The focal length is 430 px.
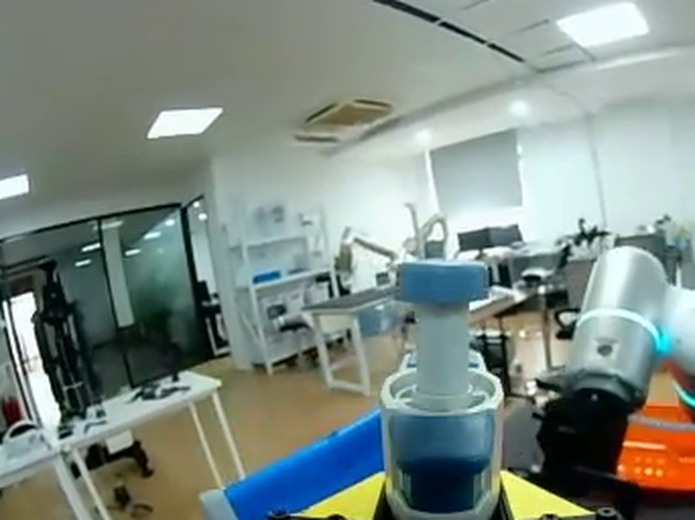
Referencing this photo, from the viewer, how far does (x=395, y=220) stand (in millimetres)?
6432

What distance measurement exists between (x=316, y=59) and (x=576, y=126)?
11.834ft

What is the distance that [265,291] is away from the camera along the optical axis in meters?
4.911

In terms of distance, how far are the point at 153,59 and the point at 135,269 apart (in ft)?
11.935

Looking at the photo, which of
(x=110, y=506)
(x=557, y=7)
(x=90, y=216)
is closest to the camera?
(x=110, y=506)

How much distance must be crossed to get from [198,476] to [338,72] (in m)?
3.149

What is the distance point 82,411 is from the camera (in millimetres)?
1691

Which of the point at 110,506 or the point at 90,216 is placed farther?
the point at 90,216

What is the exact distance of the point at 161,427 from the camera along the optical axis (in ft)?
11.343

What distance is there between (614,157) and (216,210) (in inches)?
190.90

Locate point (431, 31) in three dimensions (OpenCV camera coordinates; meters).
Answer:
(0.514, -1.655, 2.749)

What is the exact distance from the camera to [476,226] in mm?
6155

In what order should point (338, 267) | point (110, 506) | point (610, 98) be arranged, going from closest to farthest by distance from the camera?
point (110, 506) < point (338, 267) < point (610, 98)

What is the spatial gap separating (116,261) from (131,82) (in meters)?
3.264

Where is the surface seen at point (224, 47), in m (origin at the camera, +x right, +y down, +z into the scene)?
(-0.870, -1.405, 2.548)

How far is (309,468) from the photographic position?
1.216 feet

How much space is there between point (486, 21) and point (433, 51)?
1.939 ft

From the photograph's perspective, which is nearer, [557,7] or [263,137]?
[557,7]

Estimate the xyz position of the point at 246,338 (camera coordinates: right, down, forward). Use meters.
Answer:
(-1.215, 0.892, 4.995)

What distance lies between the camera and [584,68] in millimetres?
3250

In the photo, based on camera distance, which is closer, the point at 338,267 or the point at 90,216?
the point at 338,267

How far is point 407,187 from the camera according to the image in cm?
666.4

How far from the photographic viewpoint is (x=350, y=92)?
385.9cm
